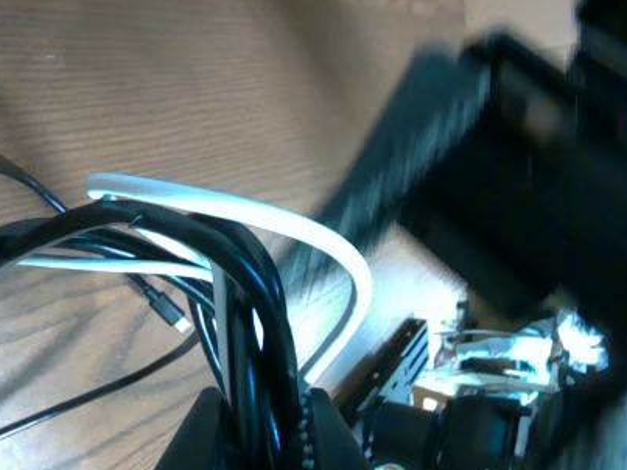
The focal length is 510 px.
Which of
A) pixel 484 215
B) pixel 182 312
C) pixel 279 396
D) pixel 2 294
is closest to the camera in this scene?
pixel 279 396

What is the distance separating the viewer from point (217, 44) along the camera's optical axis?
13.11 inches

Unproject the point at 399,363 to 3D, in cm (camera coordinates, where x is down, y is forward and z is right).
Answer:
(14.5, 58.0, 9.5)

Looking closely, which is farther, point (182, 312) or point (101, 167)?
point (182, 312)

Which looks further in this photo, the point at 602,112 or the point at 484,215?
the point at 484,215

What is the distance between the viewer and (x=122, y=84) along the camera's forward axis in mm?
267

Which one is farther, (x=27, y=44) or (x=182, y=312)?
(x=182, y=312)

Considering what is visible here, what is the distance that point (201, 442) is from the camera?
0.069 metres

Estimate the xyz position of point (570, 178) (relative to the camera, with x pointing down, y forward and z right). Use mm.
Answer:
(-14, 129, 62)

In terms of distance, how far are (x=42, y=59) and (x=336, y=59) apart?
0.307 metres

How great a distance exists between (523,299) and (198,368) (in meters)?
0.234

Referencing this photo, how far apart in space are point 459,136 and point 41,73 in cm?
19.3

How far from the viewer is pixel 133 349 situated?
278 mm

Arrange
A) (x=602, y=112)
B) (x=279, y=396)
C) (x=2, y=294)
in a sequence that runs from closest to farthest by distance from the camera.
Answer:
(x=279, y=396) < (x=602, y=112) < (x=2, y=294)

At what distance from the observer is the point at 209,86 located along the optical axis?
32.8 centimetres

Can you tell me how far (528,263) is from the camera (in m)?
0.143

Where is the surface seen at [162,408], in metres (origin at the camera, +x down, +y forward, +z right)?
(0.105, 0.299, -0.092)

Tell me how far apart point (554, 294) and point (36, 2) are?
0.243 metres

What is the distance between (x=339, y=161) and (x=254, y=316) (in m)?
0.415

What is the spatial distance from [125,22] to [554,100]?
0.227 m

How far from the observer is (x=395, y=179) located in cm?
12.7

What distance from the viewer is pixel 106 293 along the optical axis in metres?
0.261

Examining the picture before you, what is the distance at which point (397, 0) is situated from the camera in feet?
2.013
